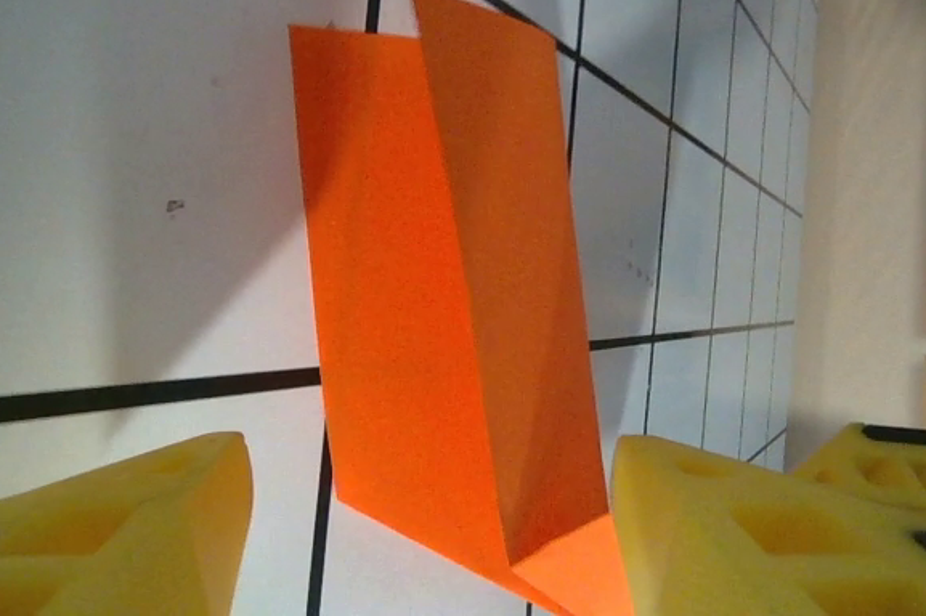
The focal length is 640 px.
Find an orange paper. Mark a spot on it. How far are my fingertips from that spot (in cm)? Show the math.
Where the fingertips would meet: pixel (428, 465), depth ≈ 9.4 cm
Orange paper: pixel (448, 287), depth ≈ 11.6 cm
Ahead = object depth - fingertip depth = 11.6 - 9.4 = 2.2 cm
Right of the fingertips ≈ 0.4 cm
Down from the fingertips ≈ -2.4 cm
Total distance = √(ahead² + right² + down²) = √(2.2² + 0.4² + (-2.4)²) = 3.3 cm
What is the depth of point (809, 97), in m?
0.596
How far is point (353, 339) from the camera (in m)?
0.128
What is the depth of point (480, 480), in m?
0.117
